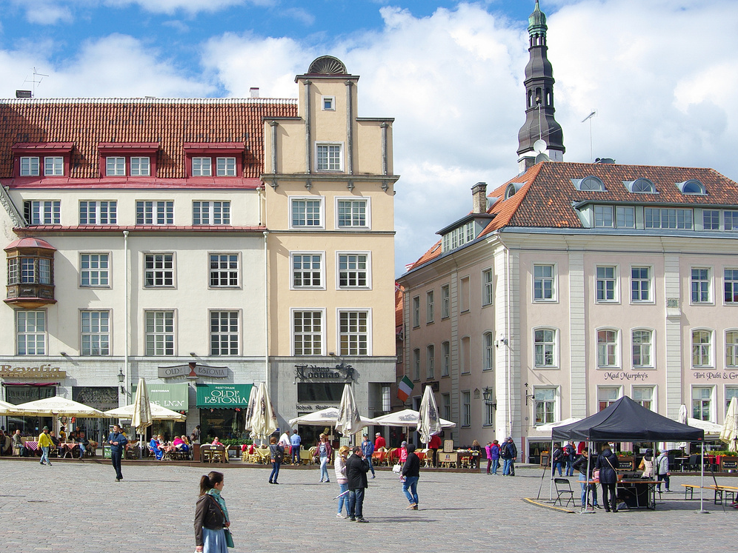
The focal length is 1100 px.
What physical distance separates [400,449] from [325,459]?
7142 mm

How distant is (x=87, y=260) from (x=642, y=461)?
29.9 meters

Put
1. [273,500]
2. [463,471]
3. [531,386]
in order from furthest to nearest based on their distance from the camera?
[531,386] → [463,471] → [273,500]

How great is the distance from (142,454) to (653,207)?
2880 cm

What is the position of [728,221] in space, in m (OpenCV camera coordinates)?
(18.33, -2.81, 57.52)

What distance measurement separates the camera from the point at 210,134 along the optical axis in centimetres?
5585

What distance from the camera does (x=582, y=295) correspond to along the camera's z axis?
54946mm

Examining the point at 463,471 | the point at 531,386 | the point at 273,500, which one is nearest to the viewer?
the point at 273,500

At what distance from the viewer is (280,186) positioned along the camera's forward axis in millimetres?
53145

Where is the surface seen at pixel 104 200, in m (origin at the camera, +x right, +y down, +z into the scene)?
(-12.95, -3.75, 52.94)

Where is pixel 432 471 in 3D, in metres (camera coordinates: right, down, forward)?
(2.51, 7.79, 44.14)

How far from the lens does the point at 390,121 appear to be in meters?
54.3

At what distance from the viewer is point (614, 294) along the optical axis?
55637 millimetres

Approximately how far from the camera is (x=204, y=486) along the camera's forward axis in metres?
12.9

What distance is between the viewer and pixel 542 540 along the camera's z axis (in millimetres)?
20606

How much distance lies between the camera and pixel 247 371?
52392 millimetres

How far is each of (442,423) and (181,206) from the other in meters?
17.3

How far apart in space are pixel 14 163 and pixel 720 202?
36197mm

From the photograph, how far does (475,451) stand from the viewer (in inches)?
1867

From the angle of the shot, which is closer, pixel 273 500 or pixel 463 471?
pixel 273 500

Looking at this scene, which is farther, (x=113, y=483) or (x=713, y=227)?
(x=713, y=227)

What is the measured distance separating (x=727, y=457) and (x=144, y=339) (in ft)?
88.8

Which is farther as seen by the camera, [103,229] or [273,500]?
[103,229]
